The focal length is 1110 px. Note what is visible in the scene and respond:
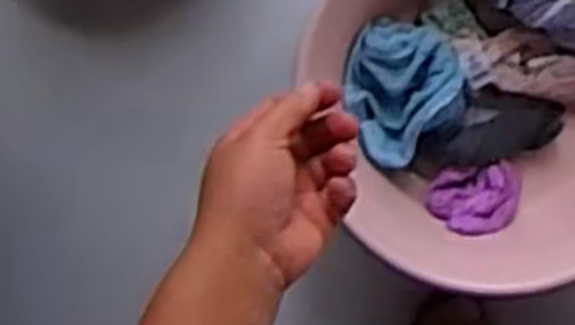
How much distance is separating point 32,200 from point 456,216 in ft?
2.525

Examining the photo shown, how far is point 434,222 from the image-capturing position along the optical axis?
4.419 feet

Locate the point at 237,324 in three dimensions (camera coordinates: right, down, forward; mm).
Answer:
(-24, 78, 543)

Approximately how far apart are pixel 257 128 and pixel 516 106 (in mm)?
797

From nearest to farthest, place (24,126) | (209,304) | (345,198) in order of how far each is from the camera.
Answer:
1. (209,304)
2. (345,198)
3. (24,126)

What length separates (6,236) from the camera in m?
1.788

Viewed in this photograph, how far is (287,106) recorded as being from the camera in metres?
0.593

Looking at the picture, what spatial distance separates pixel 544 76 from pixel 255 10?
1.227ft

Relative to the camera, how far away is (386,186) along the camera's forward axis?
1.332 metres

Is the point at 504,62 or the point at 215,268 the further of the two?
the point at 504,62

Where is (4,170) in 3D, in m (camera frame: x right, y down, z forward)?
(-0.431, 0.011, 1.746)

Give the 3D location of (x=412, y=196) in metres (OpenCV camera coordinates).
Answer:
(0.151, 0.041, 1.338)

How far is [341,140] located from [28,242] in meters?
1.256

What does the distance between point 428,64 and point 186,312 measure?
2.635 feet

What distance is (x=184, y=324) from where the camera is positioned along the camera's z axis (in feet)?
1.744

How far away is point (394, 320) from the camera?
1.360m

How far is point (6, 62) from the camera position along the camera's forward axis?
1672 millimetres

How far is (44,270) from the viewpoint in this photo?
1797 millimetres

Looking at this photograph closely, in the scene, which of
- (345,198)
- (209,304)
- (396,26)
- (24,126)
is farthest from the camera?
(24,126)

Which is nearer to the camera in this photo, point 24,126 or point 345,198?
point 345,198

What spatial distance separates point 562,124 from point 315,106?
0.799 meters

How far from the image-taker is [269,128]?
0.578 metres

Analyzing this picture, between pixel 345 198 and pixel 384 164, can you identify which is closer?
pixel 345 198
